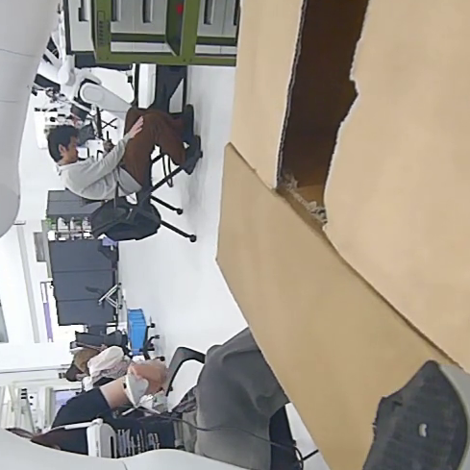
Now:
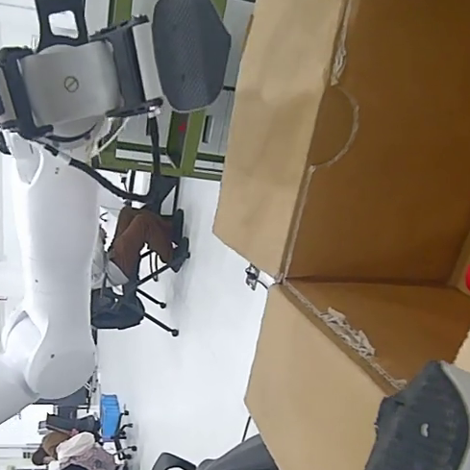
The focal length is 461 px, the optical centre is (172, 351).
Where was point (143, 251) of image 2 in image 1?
[154, 155]
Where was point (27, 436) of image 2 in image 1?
[60, 357]
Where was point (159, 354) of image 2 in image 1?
[178, 262]
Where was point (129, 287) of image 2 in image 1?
[142, 195]
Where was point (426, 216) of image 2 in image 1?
hidden
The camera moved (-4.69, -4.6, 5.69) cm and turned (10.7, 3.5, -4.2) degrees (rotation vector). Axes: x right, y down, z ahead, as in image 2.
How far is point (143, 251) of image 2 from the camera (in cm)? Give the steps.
In image 1: (154, 155)
Lens distortion: small
With the camera's turn undone = (154, 155) rotated by (-10.7, -3.5, 4.2) degrees = (138, 248)
Shift in x = 138 - 143 = -5 px, too small to triangulate
Estimated depth: about 338.1 cm
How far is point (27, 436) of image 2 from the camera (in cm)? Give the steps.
In image 1: (60, 357)
Lens distortion: small
With the camera's turn undone = (60, 357) rotated by (-10.7, -3.5, 4.2) degrees = (24, 435)
Shift in x = 24 - 27 = -3 px, too small to triangulate
Estimated depth: about 574.2 cm
